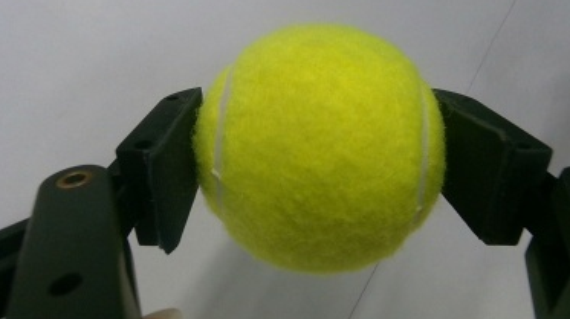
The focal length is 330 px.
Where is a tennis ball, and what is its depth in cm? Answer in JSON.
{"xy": [318, 132], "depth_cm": 7.3}
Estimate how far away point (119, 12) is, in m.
0.211
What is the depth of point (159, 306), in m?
0.142
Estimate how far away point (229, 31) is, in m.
0.220
